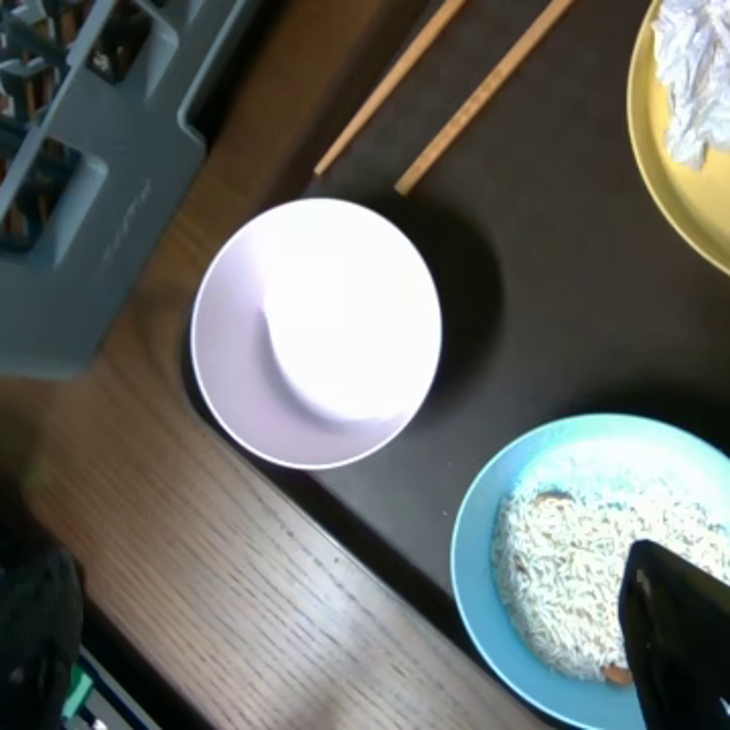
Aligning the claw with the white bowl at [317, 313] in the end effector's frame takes 1 centimeter to the left and 5 centimeters down.
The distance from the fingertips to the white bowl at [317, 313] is 25 centimeters.
